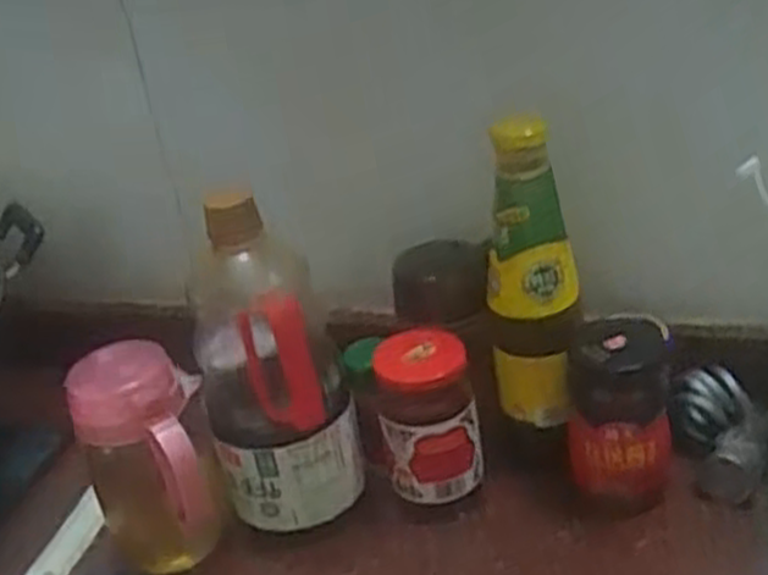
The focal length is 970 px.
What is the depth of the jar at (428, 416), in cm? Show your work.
Endpoints: (409, 329), (443, 505)
Actual size ≈ 13.0 cm
Size in the image = sqrt((443 - 409)^2 + (505 - 329)^2) = 179 px
Depth = focal length * actual size / size in the image = 970 * 13.0 / 179 = 70.4 cm
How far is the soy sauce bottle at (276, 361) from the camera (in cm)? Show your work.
Endpoints: (220, 190), (313, 528)
Actual size ≈ 24.7 cm
Size in the image = sqrt((313 - 220)^2 + (528 - 190)^2) = 351 px
Depth = focal length * actual size / size in the image = 970 * 24.7 / 351 = 68.3 cm
